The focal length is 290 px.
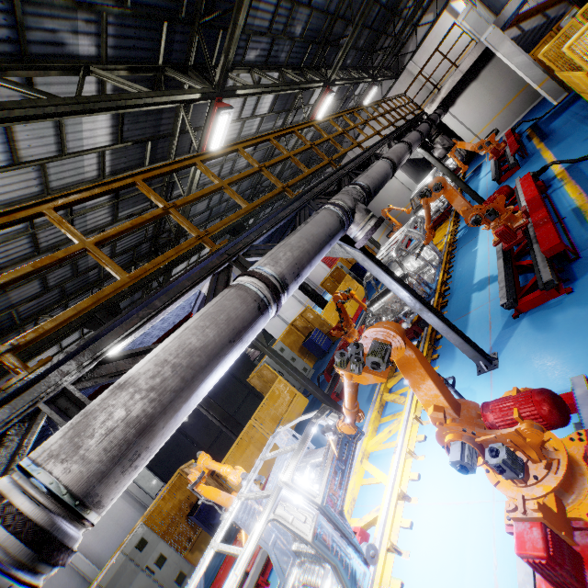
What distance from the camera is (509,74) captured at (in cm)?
1518

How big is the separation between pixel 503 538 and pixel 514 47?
55.3 ft

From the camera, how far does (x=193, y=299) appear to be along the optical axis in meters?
4.05

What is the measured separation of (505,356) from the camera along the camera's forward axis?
4.68 m

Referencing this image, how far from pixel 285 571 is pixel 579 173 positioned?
998 centimetres

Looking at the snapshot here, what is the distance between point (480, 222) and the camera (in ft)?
22.0

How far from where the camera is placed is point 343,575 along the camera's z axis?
10.4ft

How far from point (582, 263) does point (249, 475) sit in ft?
20.8

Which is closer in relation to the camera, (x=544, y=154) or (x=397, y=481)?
(x=397, y=481)

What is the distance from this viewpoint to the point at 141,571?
25.6ft

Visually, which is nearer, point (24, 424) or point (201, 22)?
point (24, 424)

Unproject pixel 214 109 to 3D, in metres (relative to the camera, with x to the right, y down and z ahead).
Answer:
(-2.10, -4.87, 7.77)

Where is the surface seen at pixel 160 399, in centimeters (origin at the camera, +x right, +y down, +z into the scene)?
(-80, 63, 176)

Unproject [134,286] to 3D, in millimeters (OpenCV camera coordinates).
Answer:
(-6366, -312, 11742)

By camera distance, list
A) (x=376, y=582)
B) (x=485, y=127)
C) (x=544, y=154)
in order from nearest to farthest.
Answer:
(x=376, y=582) → (x=544, y=154) → (x=485, y=127)

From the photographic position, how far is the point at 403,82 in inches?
938

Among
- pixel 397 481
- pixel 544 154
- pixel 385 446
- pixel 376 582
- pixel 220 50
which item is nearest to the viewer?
pixel 376 582

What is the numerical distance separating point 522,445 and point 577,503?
1.72 feet

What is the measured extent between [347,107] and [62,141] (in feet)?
69.6

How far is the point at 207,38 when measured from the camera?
7.59 metres

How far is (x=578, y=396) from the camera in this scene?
2943 millimetres

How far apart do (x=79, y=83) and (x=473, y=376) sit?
28.2ft

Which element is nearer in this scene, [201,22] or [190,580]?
[190,580]
